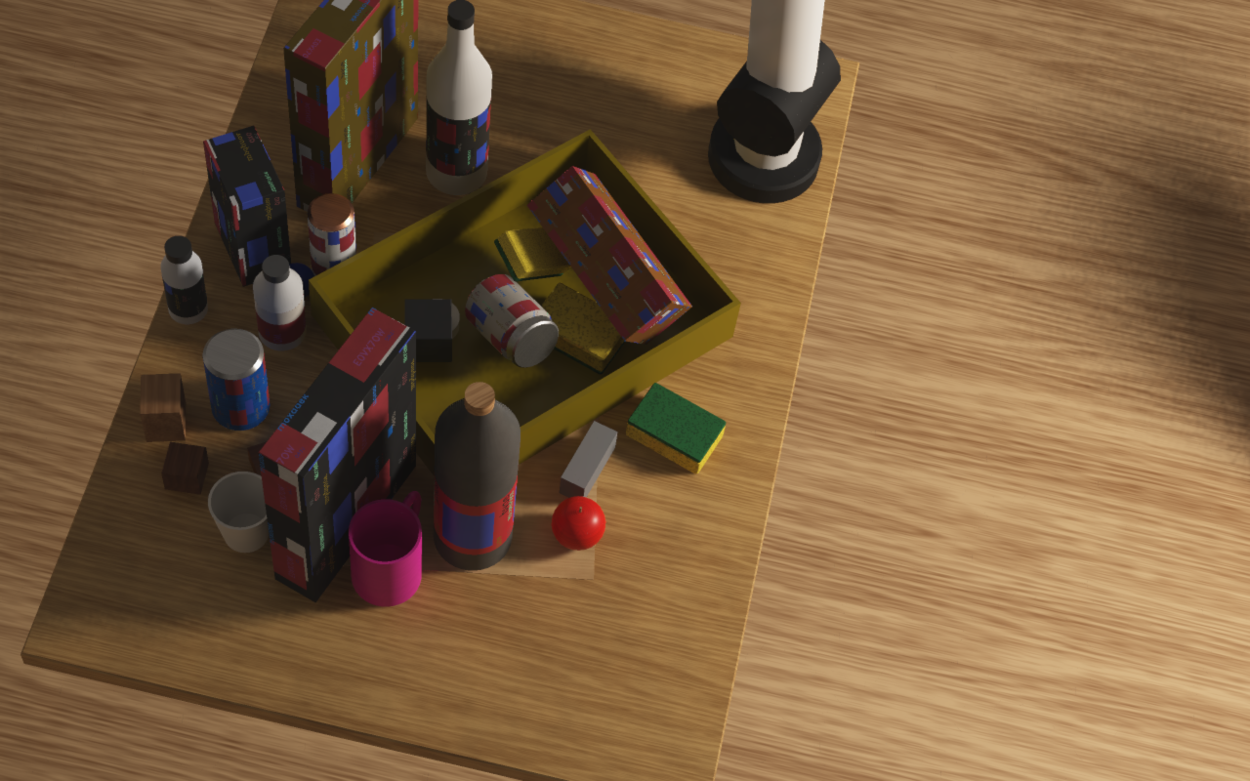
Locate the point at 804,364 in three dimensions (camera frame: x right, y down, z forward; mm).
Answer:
(306, -44, 3646)

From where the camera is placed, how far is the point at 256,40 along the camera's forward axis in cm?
390.1

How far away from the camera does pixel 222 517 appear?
2347mm

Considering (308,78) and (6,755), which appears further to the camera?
(6,755)

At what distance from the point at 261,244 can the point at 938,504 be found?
1.46 metres

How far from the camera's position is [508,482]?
2223mm

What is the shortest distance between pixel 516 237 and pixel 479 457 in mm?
405

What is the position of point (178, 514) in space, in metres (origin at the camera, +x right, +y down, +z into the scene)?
(-0.496, 0.138, 2.373)

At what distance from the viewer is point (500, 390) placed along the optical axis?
8.149 ft

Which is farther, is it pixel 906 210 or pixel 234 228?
pixel 906 210

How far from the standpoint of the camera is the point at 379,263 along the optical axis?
2511 millimetres

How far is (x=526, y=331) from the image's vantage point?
241.5 centimetres

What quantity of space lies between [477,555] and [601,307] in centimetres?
32.5

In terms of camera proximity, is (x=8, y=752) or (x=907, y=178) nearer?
(x=8, y=752)

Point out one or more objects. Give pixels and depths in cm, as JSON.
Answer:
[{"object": "can", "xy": [236, 379], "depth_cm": 233.1}, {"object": "box", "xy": [246, 201], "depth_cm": 239.4}]

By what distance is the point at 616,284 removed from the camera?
2437 mm

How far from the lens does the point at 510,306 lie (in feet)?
7.99

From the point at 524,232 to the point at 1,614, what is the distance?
1.27 m
